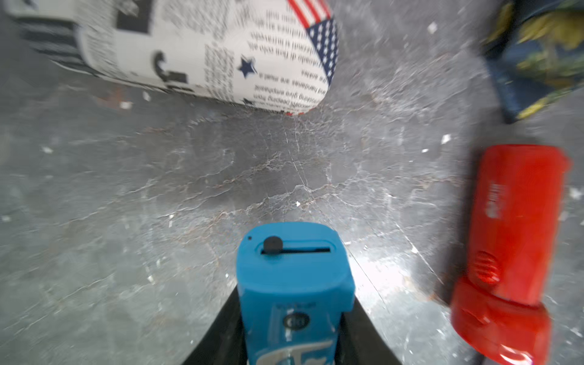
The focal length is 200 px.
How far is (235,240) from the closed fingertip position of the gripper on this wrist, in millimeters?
62

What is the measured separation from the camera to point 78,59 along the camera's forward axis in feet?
0.322

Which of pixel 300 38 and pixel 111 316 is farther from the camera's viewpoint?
pixel 111 316

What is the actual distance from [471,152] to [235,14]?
0.168 m

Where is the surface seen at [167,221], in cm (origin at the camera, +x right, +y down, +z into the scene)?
(-8.5, 3.0, 13.9)

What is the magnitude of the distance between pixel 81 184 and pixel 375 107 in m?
0.200

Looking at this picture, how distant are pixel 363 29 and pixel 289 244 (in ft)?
0.438

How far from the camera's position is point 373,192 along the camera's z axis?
14.2 centimetres

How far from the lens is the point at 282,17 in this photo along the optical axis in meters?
0.095

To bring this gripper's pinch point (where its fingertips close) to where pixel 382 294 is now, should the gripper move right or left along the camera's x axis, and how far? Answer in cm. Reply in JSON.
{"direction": "right", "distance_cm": 6.8}

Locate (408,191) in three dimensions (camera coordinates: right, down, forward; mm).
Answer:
(82, 12, 143)

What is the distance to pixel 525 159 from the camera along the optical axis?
0.114 m

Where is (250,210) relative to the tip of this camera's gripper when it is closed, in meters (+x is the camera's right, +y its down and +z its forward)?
(-0.028, -0.027, 0.045)

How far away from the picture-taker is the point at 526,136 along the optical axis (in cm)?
14.3

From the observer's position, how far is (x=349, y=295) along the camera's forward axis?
5.8cm

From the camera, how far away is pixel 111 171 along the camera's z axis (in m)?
0.134

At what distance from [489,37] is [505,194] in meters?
0.097

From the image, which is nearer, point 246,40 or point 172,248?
point 246,40

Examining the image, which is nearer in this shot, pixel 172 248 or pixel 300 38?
pixel 300 38

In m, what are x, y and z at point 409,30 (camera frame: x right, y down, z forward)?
(0.076, -0.086, 0.132)

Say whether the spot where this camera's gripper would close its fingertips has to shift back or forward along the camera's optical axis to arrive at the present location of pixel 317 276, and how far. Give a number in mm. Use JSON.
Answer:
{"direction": "back", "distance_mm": 37}

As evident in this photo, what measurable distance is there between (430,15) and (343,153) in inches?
3.89

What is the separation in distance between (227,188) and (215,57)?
0.075 metres

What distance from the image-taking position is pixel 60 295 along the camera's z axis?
143mm

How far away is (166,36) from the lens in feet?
0.298
